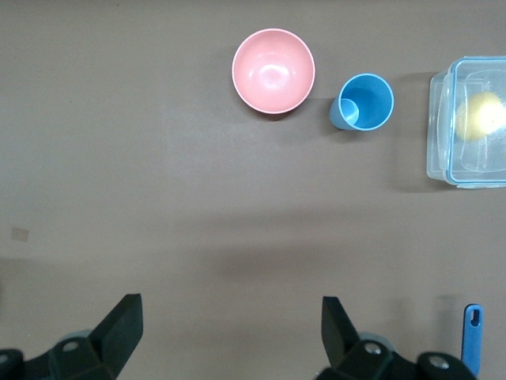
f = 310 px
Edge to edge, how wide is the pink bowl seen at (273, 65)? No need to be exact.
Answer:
5 inches
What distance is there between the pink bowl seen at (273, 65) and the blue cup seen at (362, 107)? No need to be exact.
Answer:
7 inches
